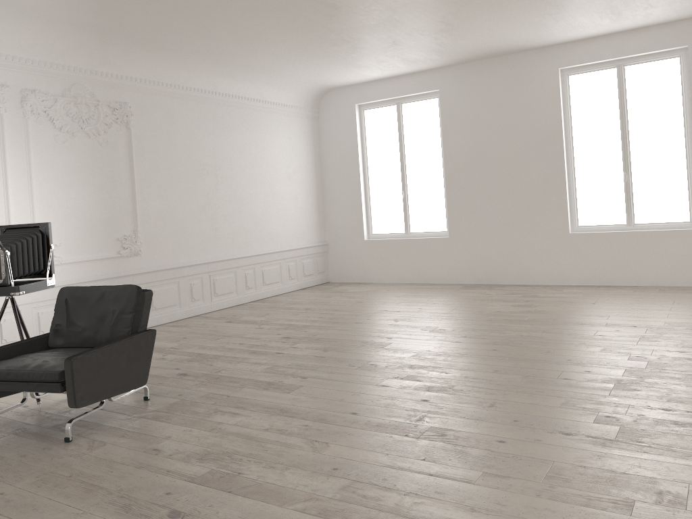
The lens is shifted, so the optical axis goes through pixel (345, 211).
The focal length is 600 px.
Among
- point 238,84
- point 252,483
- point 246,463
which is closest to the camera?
point 252,483

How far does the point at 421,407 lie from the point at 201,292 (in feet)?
18.1

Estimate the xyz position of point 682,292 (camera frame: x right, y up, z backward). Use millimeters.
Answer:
(4612, -1105, -8196)

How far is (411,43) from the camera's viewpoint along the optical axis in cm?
880

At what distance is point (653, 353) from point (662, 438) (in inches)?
78.3

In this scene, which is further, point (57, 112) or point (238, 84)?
point (238, 84)

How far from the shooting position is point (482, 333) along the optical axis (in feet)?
21.4

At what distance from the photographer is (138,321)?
15.9ft

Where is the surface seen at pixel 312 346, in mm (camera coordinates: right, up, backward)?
(-362, -1456, -6461)

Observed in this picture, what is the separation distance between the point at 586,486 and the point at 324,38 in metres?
6.61

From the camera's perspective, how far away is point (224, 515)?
2939mm

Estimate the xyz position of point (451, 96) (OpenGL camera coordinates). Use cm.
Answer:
(185, 202, -1045)

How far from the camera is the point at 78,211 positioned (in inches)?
294

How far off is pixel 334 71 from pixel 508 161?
332cm

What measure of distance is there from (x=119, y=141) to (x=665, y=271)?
7.98 metres

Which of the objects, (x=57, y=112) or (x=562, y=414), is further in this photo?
(x=57, y=112)

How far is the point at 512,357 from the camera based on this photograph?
548 centimetres

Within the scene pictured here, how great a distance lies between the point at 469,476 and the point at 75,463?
2.41m

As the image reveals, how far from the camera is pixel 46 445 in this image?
13.3ft

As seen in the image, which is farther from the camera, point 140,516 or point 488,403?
point 488,403

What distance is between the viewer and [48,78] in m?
7.22

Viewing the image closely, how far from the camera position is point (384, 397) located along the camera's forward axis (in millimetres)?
4591

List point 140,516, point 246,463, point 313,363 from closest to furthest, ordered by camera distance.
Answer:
point 140,516, point 246,463, point 313,363
